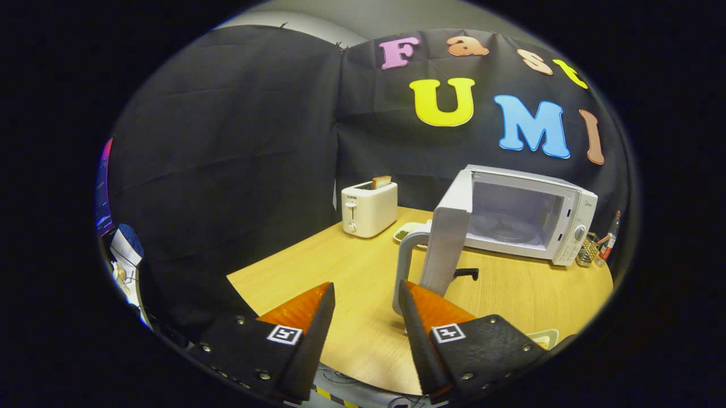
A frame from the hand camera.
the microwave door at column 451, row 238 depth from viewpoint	0.126 m
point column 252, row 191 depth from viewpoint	0.642 m
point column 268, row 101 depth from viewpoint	0.564 m
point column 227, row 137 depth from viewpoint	0.485 m
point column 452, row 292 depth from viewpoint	0.308 m
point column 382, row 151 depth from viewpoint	0.883 m
